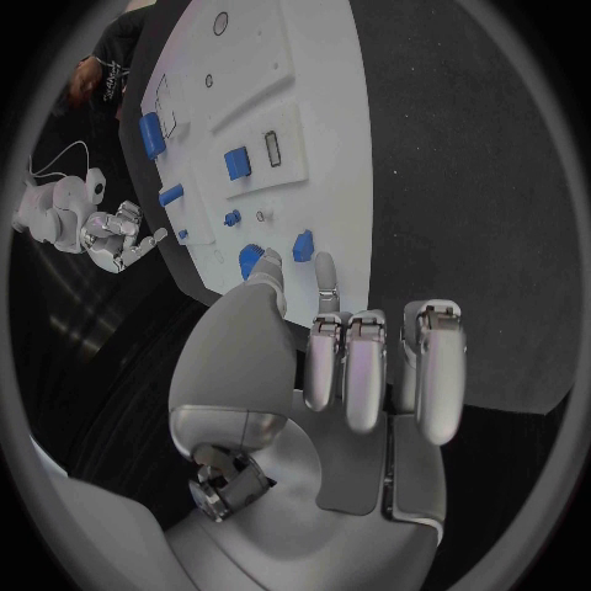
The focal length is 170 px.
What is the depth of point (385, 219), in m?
0.118
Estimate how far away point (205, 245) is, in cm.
28.8
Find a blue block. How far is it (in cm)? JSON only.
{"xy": [237, 160], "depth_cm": 12.6}
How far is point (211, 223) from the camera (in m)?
0.237
